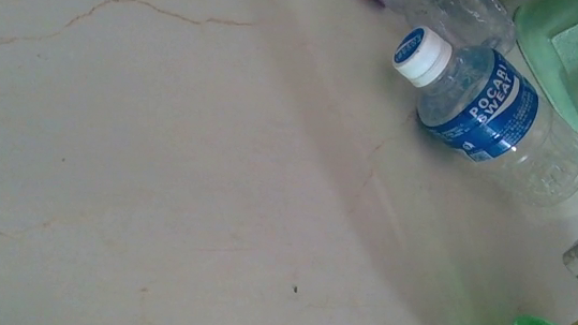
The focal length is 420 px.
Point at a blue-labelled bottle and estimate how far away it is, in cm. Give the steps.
Position in the image: (476, 105)
Opposite edges: (461, 153), (520, 74)
Apparent size = √((520 − 461)² + (153 − 74)²) = 99 px
Physical size ≈ 5.9 cm
Depth = focal length × physical size / apparent size = 420 × 5.9 / 99 = 25.0 cm
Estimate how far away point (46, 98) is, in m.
0.161
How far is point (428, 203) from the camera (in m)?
0.278
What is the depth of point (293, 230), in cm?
21.3
